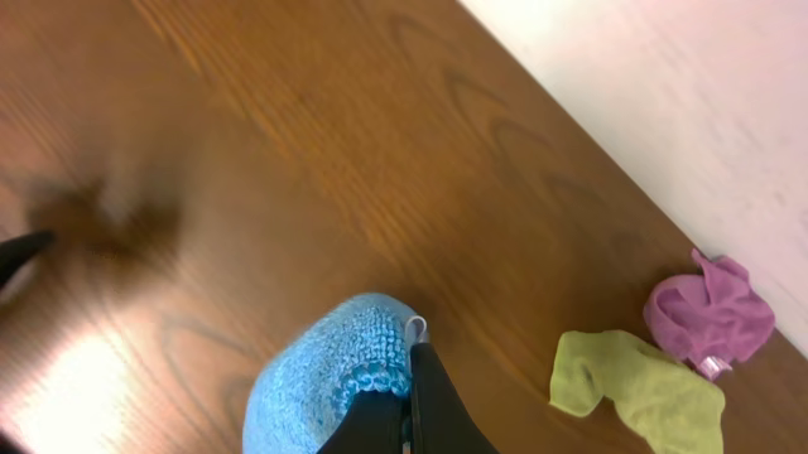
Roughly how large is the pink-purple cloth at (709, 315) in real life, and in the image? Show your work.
Physical size ≈ 15.4 cm
Edge pixels: (669, 354), (748, 278)
Size in pixels = sqrt((748 - 669)^2 + (354 - 278)^2) = 110 px
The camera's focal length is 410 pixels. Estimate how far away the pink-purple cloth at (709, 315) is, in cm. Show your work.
Depth = focal length * physical size / size in pixels = 410 * 15.4 / 110 = 57.4 cm
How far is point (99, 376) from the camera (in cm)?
41.5
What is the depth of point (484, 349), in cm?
51.4
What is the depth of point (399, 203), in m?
0.52
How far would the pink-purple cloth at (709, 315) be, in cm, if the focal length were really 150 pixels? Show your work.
Depth = focal length * physical size / size in pixels = 150 * 15.4 / 110 = 21.0 cm
